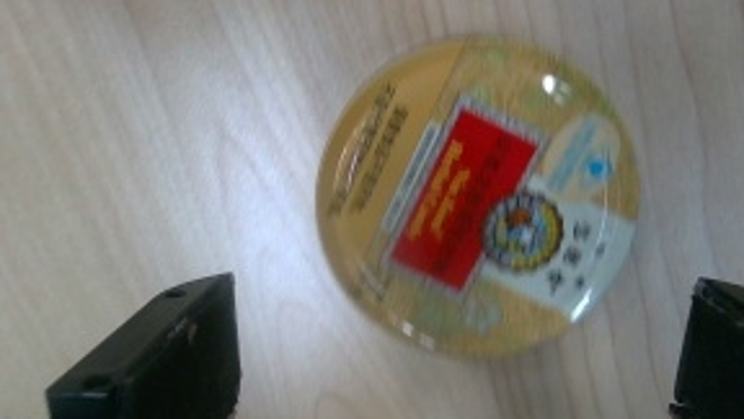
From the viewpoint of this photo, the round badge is 0.119 m away.
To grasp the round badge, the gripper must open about 0.068 m.
